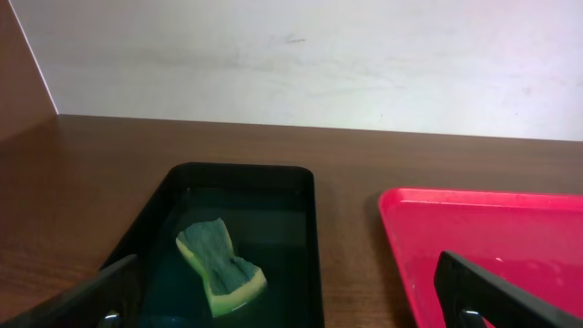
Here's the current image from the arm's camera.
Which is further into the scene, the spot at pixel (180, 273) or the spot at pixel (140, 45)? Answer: spot at pixel (140, 45)
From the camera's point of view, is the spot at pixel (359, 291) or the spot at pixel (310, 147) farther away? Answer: spot at pixel (310, 147)
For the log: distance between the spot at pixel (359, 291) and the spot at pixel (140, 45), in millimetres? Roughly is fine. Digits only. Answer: 578
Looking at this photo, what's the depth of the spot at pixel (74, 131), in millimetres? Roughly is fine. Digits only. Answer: 583
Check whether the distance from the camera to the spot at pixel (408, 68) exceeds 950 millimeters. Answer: nope
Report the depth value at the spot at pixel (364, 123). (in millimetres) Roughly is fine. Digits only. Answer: 617
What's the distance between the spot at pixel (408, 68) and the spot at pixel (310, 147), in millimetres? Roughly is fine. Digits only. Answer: 239
